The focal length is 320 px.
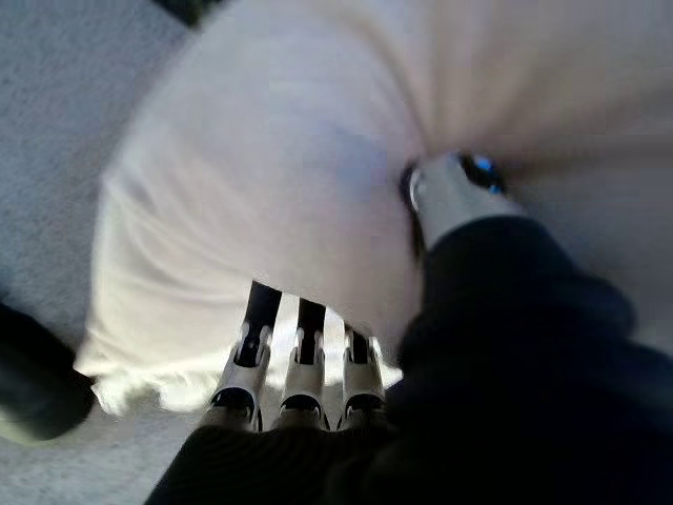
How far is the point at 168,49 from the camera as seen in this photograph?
0.377 metres

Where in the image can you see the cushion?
(273, 180)

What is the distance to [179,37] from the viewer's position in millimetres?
387
